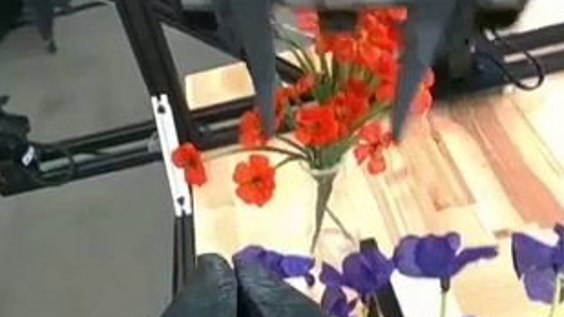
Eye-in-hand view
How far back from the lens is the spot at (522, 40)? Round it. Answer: approximately 33 inches
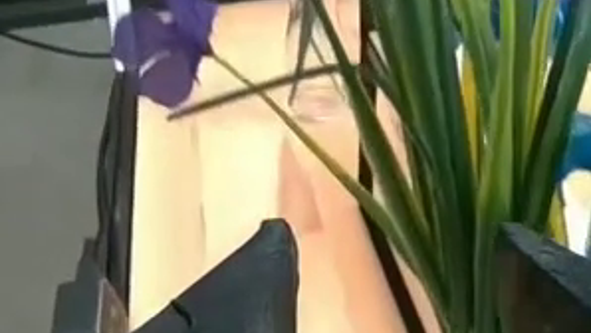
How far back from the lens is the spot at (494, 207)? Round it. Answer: approximately 5 inches
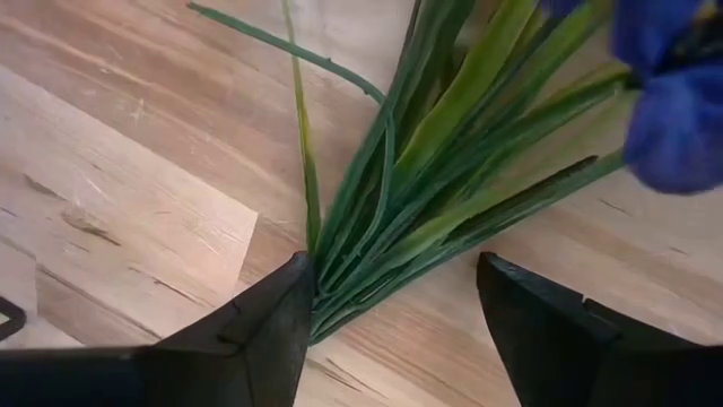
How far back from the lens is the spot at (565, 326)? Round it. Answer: approximately 3 inches
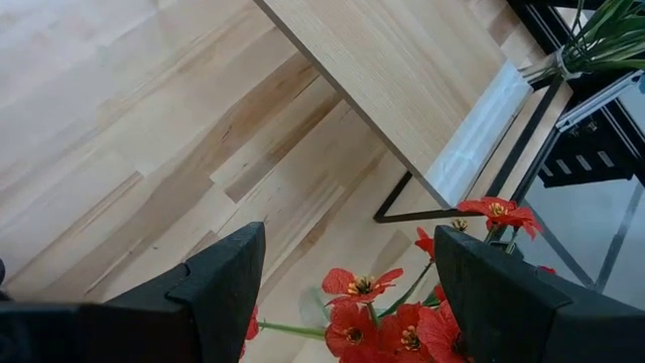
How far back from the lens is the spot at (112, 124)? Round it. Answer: approximately 13 inches
